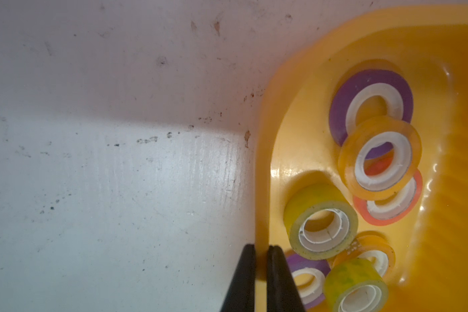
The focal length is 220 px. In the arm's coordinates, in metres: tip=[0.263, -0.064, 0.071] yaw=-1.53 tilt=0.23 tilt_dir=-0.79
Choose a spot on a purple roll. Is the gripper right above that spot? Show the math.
Purple roll: pixel (340, 108)
Going straight down, the gripper lands at: (259, 258)
Gap right in the picture ~ 0.062 m
Gap up in the picture ~ 0.047 m
Picture right, in the arm's axes = (cos(yaw), sin(yaw)) = (cos(-1.53), sin(-1.53)) = (0.041, -0.999)
Picture up, in the arm's axes = (-sin(yaw), cos(yaw)) = (0.999, 0.041)
Move = gap right * picture right + gap up * picture up = 0.062 * (0.041, -0.999) + 0.047 * (0.999, 0.041) = (0.049, -0.060) m
New position = tip + move = (0.263, -0.064) + (0.049, -0.060) = (0.312, -0.124) m
Length of the move = sqrt(0.049**2 + (-0.060)**2) = 0.077 m
Lined up (within 0.02 m)? 0.077 >= 0.02, so no
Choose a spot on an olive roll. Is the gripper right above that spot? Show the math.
Olive roll: pixel (306, 202)
Going straight down, the gripper lands at: (259, 258)
Gap right in the picture ~ 0.041 m
Gap up in the picture ~ -0.013 m, after correcting for the viewing angle (in raw pixels, the point is above the landing spot)
Picture right, in the arm's axes = (cos(yaw), sin(yaw)) = (cos(-1.53), sin(-1.53)) = (0.041, -0.999)
Picture up, in the arm's axes = (-sin(yaw), cos(yaw)) = (0.999, 0.041)
Move = gap right * picture right + gap up * picture up = 0.041 * (0.041, -0.999) + (-0.013) * (0.999, 0.041) = (-0.011, -0.041) m
New position = tip + move = (0.263, -0.064) + (-0.011, -0.041) = (0.252, -0.105) m
Length of the move = sqrt((-0.011)**2 + (-0.041)**2) = 0.042 m
Lined up (within 0.02 m)? 0.042 >= 0.02, so no
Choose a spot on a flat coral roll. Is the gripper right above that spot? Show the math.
Flat coral roll: pixel (385, 220)
Going straight down, the gripper lands at: (259, 258)
Gap right in the picture ~ 0.111 m
Gap up in the picture ~ -0.042 m, after correcting for the viewing angle (in raw pixels, the point is above the landing spot)
Picture right, in the arm's axes = (cos(yaw), sin(yaw)) = (cos(-1.53), sin(-1.53)) = (0.041, -0.999)
Picture up, in the arm's axes = (-sin(yaw), cos(yaw)) = (0.999, 0.041)
Move = gap right * picture right + gap up * picture up = 0.111 * (0.041, -0.999) + (-0.042) * (0.999, 0.041) = (-0.037, -0.113) m
New position = tip + move = (0.263, -0.064) + (-0.037, -0.113) = (0.226, -0.177) m
Length of the move = sqrt((-0.037)**2 + (-0.113)**2) = 0.119 m
Lined up (within 0.02 m)? 0.119 >= 0.02, so no
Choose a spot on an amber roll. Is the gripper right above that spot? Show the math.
Amber roll: pixel (347, 159)
Going straight down, the gripper lands at: (259, 258)
Gap right in the picture ~ 0.067 m
Gap up in the picture ~ 0.016 m
Picture right, in the arm's axes = (cos(yaw), sin(yaw)) = (cos(-1.53), sin(-1.53)) = (0.041, -0.999)
Picture up, in the arm's axes = (-sin(yaw), cos(yaw)) = (0.999, 0.041)
Move = gap right * picture right + gap up * picture up = 0.067 * (0.041, -0.999) + 0.016 * (0.999, 0.041) = (0.019, -0.066) m
New position = tip + move = (0.263, -0.064) + (0.019, -0.066) = (0.282, -0.130) m
Length of the move = sqrt(0.019**2 + (-0.066)**2) = 0.069 m
Lined up (within 0.02 m)? 0.069 >= 0.02, so no
